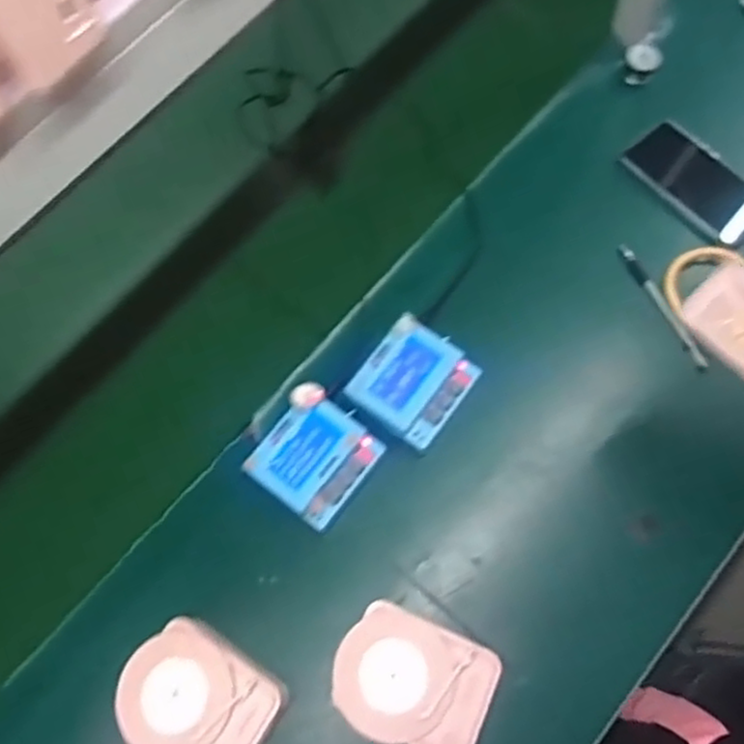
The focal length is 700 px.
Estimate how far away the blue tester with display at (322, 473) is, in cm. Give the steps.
Edges: (348, 413), (279, 500)
Real span ≈ 10.8 cm
Apparent span = √((348 − 279)² + (500 − 413)²) = 111 px
Depth = focal length × real span ÷ apparent span = 700 × 10.8 ÷ 111 = 68.1 cm
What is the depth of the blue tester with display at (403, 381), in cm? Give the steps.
Edges: (446, 338), (380, 423)
Real span ≈ 10.9 cm
Apparent span = √((446 − 380)² + (423 − 338)²) = 108 px
Depth = focal length × real span ÷ apparent span = 700 × 10.9 ÷ 108 = 70.6 cm
